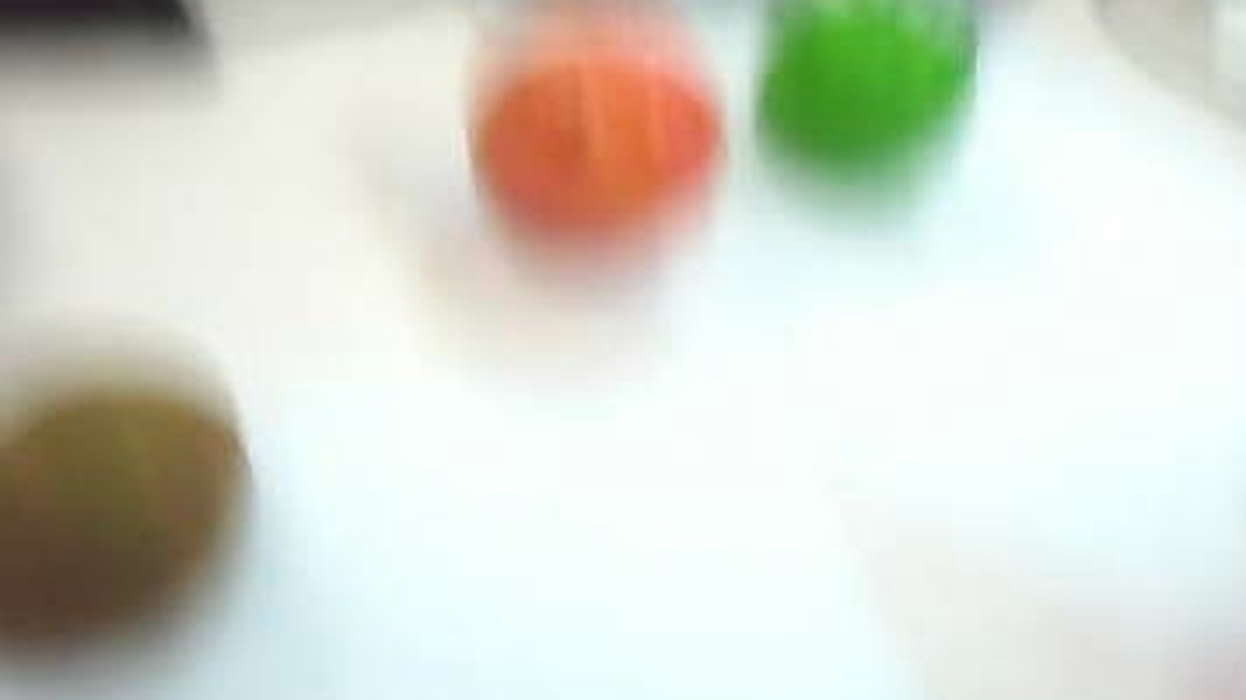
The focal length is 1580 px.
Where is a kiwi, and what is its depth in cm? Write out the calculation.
Position in the image: (85, 519)
Endpoints: (5, 433), (173, 602)
Span in the image = √((173 − 5)² + (602 − 433)²) = 238 px
Real span ≈ 4.8 cm
Distance = focal length × real span / span in the image = 1580 × 4.8 / 238 = 31.9 cm
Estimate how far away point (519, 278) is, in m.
0.498
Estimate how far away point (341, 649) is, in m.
0.361
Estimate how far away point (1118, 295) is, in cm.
61.6
